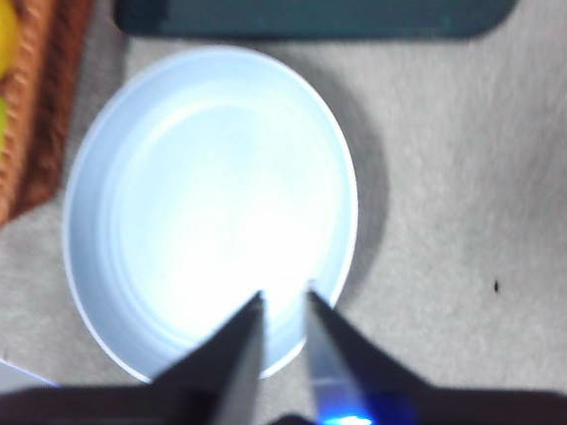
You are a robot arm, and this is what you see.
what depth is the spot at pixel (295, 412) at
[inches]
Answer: It's 9.6 in away.
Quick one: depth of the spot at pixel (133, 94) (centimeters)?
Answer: About 28.3 cm.
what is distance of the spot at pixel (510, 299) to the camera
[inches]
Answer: Looks like 8.2 in.
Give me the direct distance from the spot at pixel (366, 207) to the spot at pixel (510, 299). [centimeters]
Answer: Estimated: 8.2 cm.
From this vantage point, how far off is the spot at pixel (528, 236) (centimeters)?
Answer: That's 20.8 cm.
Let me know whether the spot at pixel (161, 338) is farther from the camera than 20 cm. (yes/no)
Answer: Yes
